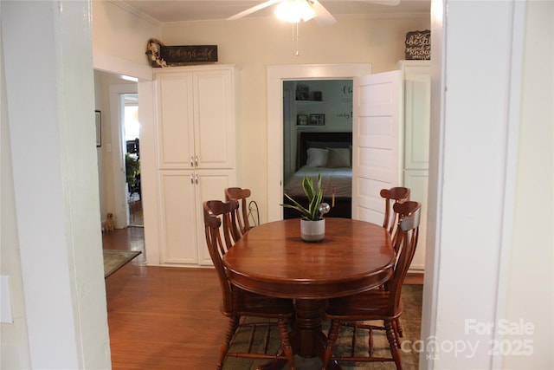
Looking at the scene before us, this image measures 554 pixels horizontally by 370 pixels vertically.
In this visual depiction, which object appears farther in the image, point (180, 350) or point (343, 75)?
point (343, 75)

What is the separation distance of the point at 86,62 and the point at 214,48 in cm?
360

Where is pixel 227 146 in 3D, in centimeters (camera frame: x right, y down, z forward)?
(-51, -39, 427)

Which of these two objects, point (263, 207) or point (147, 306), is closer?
point (147, 306)

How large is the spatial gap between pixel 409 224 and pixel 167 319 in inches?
82.7

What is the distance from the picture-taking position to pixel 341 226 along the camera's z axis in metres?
2.96

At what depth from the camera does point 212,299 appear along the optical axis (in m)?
3.59

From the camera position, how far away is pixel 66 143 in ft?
2.73

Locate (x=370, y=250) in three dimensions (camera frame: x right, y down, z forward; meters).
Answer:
(0.52, 0.37, 2.32)

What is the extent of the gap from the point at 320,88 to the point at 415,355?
6.25 meters

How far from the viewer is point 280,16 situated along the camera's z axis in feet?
8.74

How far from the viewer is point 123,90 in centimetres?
597

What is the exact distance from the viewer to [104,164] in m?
6.18

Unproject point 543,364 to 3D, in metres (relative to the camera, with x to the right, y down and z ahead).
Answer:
(0.51, 0.35, 0.81)

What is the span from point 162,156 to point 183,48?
113 cm

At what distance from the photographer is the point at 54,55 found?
0.80 meters

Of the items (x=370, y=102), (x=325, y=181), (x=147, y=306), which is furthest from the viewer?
(x=325, y=181)

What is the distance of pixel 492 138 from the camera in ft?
2.40

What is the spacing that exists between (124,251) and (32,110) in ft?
14.4

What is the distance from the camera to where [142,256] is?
16.0ft

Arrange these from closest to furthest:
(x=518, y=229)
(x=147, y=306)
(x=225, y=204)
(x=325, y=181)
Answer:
(x=518, y=229)
(x=225, y=204)
(x=147, y=306)
(x=325, y=181)

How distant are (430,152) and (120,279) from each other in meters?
3.90

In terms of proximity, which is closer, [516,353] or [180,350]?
[516,353]
